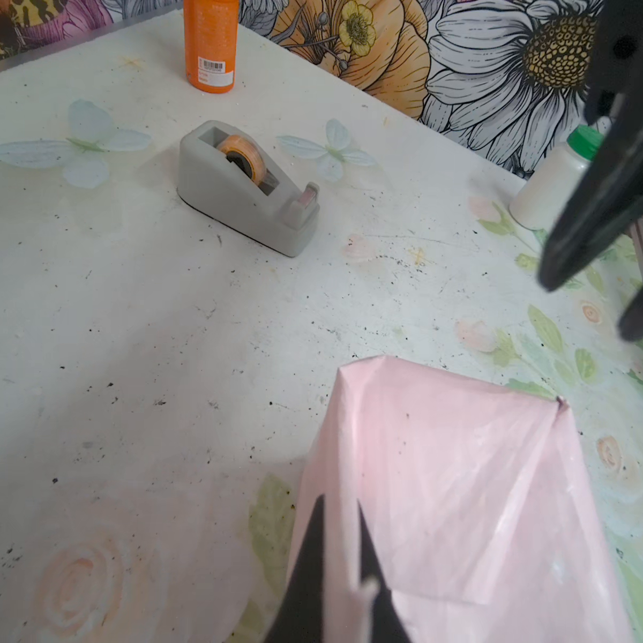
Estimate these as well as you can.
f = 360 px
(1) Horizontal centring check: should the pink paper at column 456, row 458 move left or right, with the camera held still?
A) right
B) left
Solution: B
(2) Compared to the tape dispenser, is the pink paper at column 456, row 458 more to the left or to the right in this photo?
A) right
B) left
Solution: A
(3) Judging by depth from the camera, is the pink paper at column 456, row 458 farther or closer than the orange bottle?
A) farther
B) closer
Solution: B
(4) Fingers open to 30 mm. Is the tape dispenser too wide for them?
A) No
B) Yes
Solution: B
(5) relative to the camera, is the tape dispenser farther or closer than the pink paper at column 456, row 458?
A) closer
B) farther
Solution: B
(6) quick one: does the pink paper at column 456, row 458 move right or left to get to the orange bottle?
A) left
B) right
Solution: A
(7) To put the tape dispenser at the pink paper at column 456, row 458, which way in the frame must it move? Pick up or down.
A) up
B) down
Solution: B
